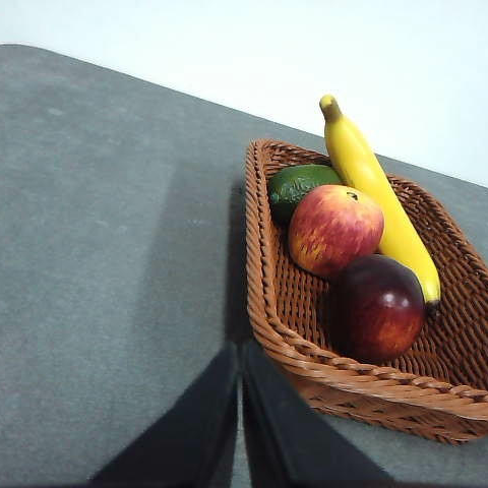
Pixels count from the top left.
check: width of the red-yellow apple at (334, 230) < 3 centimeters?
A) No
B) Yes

A

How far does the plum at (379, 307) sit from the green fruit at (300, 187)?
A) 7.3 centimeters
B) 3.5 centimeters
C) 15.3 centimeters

C

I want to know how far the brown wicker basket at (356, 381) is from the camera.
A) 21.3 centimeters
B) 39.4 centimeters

A

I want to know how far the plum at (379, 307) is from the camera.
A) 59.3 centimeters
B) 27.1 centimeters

B

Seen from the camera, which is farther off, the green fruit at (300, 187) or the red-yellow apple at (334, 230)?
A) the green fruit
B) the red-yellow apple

A

